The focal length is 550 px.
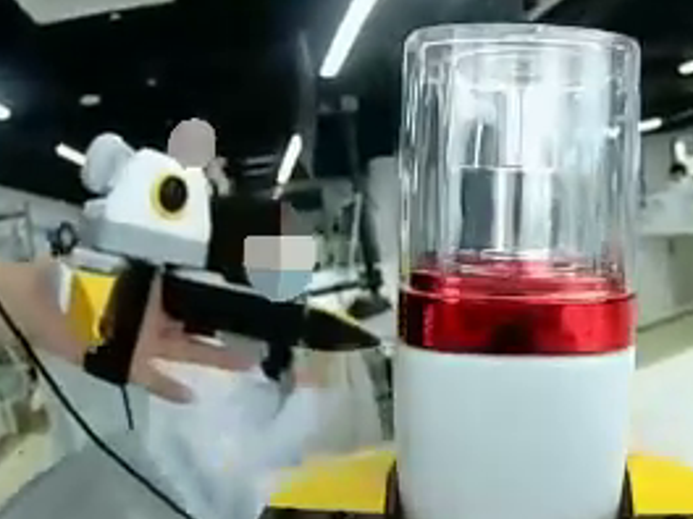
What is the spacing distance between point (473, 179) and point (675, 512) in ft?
0.21

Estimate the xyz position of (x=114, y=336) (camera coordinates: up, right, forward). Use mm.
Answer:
(-49, -148, 325)

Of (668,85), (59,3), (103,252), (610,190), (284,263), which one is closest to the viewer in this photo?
(610,190)

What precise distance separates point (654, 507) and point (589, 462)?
0.02 meters

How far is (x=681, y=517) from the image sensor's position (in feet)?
0.24

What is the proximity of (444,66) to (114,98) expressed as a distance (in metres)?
5.47

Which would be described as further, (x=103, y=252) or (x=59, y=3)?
(x=59, y=3)

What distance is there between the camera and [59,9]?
2753 mm

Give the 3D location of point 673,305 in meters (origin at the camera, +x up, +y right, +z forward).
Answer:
(-0.395, 2.419, 3.651)

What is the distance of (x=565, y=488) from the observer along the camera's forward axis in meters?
0.07

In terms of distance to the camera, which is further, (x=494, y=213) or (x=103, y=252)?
(x=103, y=252)

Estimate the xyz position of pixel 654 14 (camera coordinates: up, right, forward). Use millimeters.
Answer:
(2153, 2585, 3932)

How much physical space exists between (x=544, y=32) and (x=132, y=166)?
28.2 centimetres

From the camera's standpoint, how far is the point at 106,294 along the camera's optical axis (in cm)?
27.7

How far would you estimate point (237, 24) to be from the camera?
3861mm

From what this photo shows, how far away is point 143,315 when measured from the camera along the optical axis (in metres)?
0.33

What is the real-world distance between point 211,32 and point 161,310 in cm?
408.4

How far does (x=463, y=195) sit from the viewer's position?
3.04 inches

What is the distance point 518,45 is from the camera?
0.231 ft

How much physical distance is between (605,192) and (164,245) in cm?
29.0

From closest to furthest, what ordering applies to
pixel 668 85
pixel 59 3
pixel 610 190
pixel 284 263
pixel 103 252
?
1. pixel 610 190
2. pixel 103 252
3. pixel 284 263
4. pixel 59 3
5. pixel 668 85

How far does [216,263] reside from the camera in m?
0.36

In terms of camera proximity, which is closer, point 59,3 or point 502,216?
point 502,216
